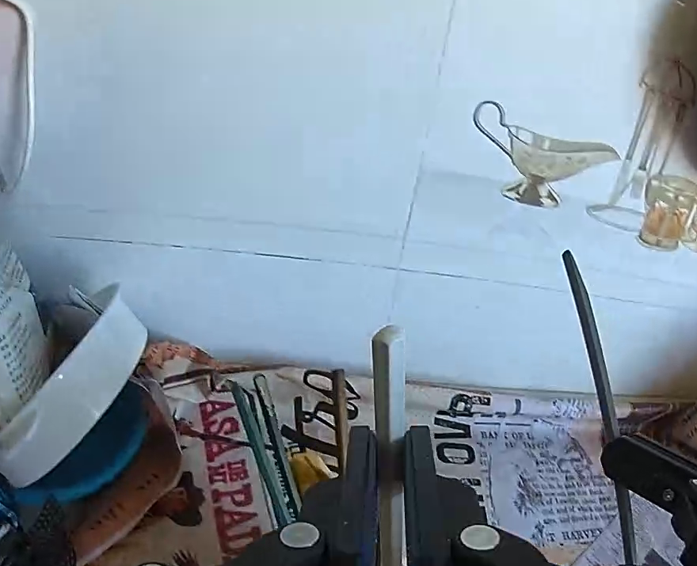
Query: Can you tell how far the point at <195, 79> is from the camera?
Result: 13.5 in
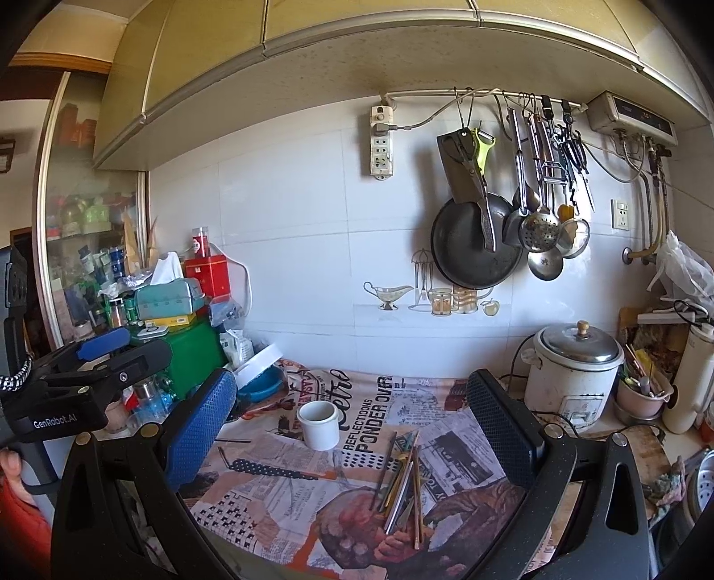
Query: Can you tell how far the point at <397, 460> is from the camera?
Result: 20.3 in
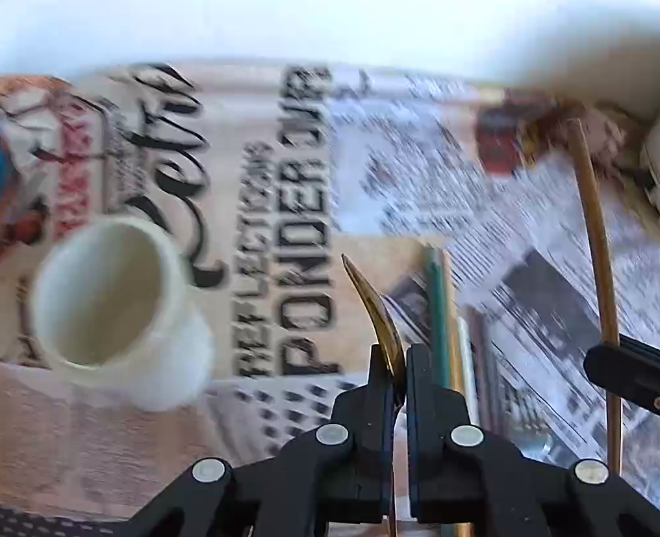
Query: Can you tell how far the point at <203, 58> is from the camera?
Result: 13.2 in
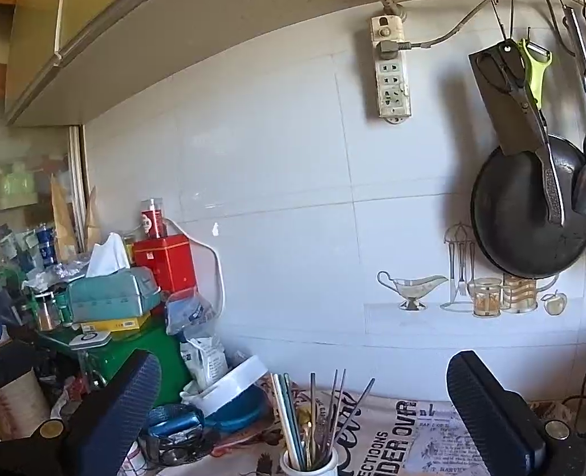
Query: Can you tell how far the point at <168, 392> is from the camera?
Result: 28.1 in
